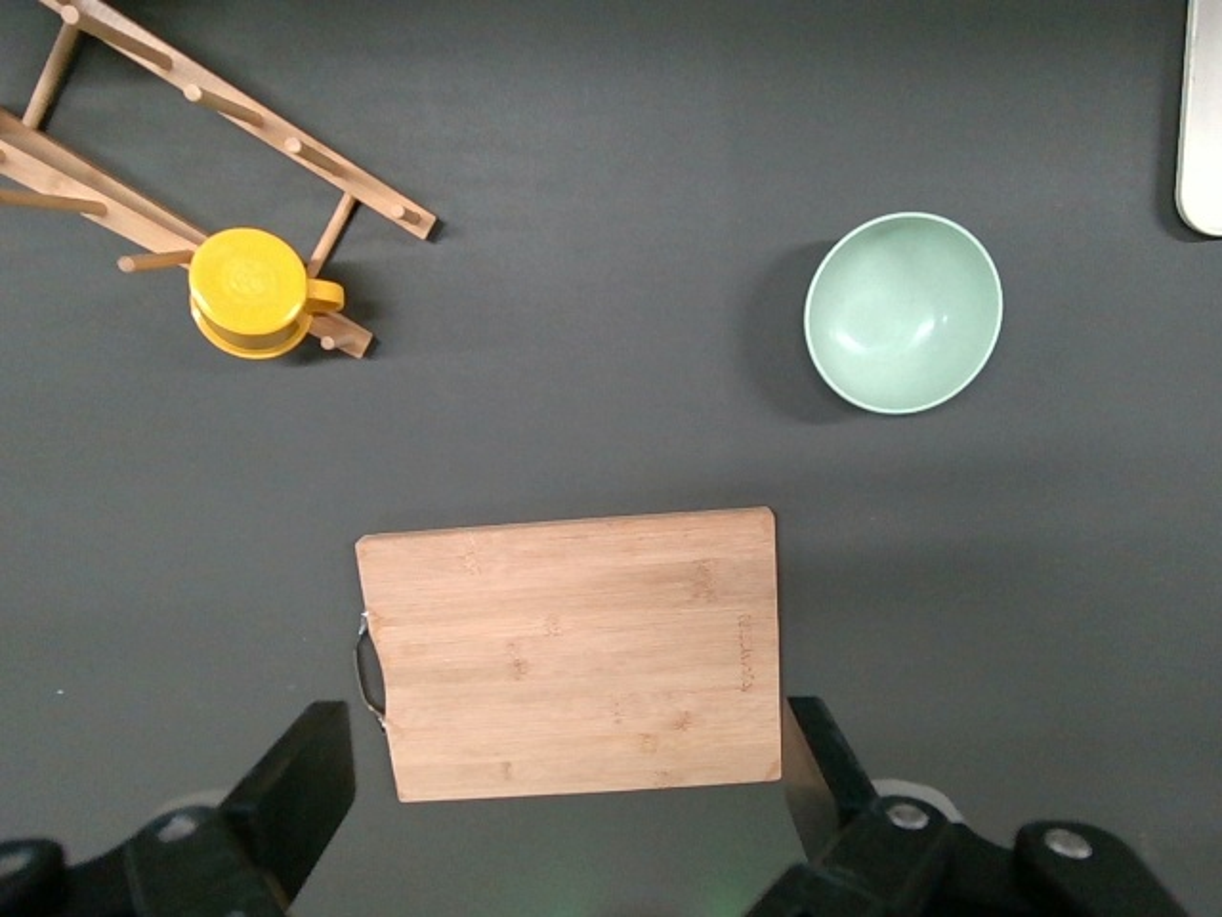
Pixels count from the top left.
Operator: Which side edge, left or right, could the yellow cup reach with the shorter sideways trip? Format: JSON
Robot: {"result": "left"}
Operator: If someone accidentally deleted half the image and the yellow cup vanished, which half went, left or right? Format: JSON
Robot: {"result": "left"}
